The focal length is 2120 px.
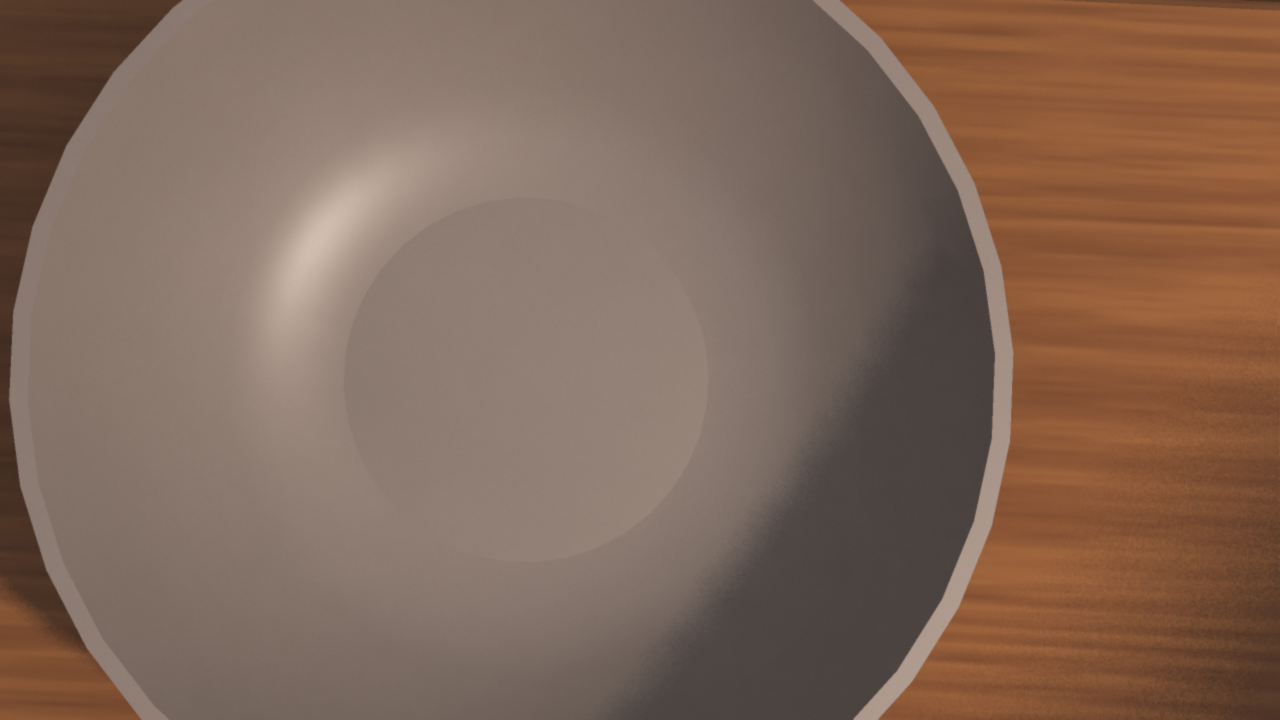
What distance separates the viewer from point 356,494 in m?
0.393

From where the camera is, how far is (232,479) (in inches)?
15.09

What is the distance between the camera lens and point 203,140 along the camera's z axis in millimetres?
370

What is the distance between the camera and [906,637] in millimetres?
349

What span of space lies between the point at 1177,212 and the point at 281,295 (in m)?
0.169

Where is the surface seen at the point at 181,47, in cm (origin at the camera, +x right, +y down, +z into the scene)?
(-7.6, -5.2, 35.2)

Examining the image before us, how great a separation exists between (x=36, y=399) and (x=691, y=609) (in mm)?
122

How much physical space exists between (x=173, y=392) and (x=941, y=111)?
0.151 m

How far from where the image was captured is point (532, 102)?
38.9 centimetres

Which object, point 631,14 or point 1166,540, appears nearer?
point 631,14

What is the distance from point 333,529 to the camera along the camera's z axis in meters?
0.391

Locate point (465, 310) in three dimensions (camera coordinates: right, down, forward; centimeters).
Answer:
(-3.3, -0.9, 39.4)

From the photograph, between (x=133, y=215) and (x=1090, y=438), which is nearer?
(x=133, y=215)

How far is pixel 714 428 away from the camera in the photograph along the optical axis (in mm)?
394

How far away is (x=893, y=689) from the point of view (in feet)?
1.136

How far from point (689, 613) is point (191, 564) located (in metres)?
0.090
